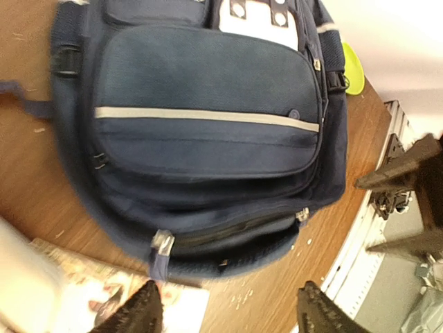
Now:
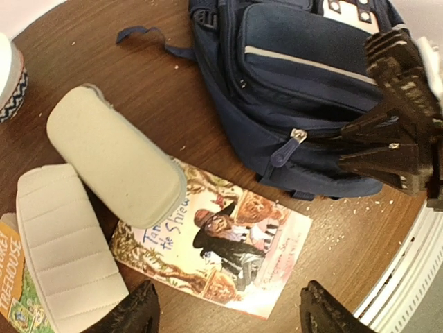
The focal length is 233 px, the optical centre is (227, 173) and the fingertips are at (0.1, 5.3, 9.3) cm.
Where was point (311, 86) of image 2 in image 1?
[186, 153]
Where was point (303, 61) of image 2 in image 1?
[178, 113]
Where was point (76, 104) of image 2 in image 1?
out of view
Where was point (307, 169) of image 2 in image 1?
[190, 264]
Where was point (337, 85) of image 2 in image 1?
[226, 139]
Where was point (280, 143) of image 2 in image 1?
[146, 251]
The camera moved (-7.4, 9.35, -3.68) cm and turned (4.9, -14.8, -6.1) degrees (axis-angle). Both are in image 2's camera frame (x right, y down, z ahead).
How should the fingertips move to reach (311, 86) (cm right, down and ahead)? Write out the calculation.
Match in image 1: (186, 153)
Lens distortion: too large to triangulate
Estimated depth ~ 23.4 cm
Right of the camera ~ 9.4 cm
Down from the camera ~ -9.6 cm
From the fingertips = (right, down, depth) - fingertips = (9.4, -9.6, 23.4) - (0.1, 5.3, 9.3) = (9.3, -14.9, 14.1) cm
Between the fingers? no
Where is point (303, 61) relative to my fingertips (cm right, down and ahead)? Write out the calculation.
Match in image 1: (178, 113)
Lens distortion: too large to triangulate
Estimated depth ~ 23.9 cm
Right of the camera ~ 8.8 cm
Down from the camera ~ -13.0 cm
From the fingertips = (right, down, depth) - fingertips = (8.8, -13.0, 23.9) - (0.1, 5.3, 9.3) = (8.7, -18.3, 14.6) cm
Between the fingers? no
